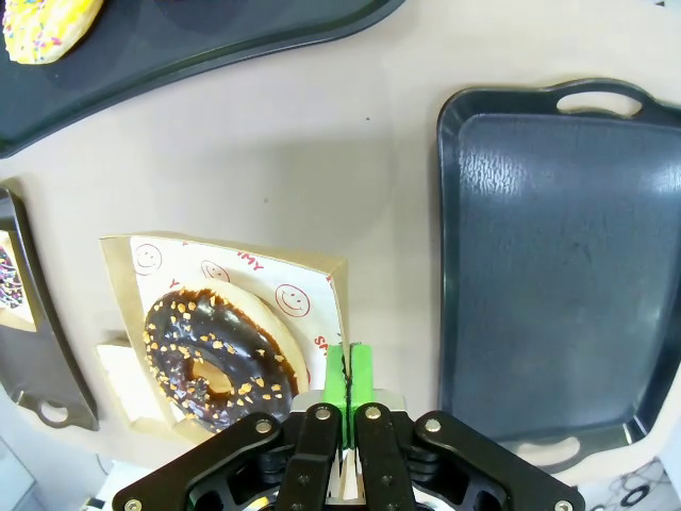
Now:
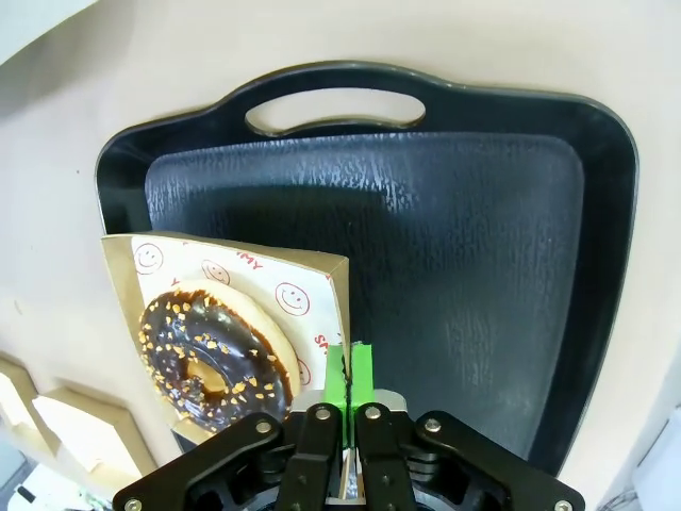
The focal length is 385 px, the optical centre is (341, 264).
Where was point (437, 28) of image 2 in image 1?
[635, 65]
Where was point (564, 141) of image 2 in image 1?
out of view
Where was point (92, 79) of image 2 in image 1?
[394, 41]
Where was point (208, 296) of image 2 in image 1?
moved
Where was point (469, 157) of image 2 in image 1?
[649, 136]
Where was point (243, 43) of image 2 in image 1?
[538, 48]
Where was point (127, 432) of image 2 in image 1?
hidden
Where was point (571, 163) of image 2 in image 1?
out of view
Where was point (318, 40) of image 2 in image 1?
[582, 59]
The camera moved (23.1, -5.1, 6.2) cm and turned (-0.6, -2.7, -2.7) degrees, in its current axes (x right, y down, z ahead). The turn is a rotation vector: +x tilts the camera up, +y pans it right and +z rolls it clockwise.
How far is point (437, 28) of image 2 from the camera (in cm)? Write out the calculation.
In image 1: (635, 65)
Lens distortion: too large to triangulate
Depth ≈ 15.7 cm
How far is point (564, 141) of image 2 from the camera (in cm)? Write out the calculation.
In image 1: out of view, so can't triangulate
Depth ≈ 16.1 cm
